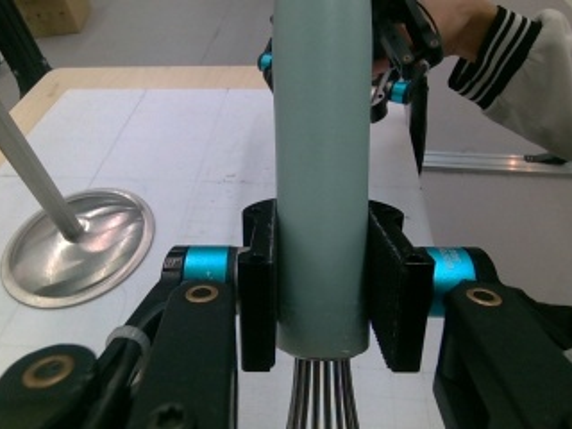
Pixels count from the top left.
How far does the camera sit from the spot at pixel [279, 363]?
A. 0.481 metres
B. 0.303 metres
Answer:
B. 0.303 metres
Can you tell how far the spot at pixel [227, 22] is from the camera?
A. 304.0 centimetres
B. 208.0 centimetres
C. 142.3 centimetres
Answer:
B. 208.0 centimetres
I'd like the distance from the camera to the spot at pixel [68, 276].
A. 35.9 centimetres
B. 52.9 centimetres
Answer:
A. 35.9 centimetres
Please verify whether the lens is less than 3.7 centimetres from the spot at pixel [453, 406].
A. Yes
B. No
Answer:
B. No
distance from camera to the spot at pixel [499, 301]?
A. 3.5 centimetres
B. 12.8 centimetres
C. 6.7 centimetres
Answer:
C. 6.7 centimetres
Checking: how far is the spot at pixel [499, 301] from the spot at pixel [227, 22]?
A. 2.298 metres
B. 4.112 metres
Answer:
A. 2.298 metres
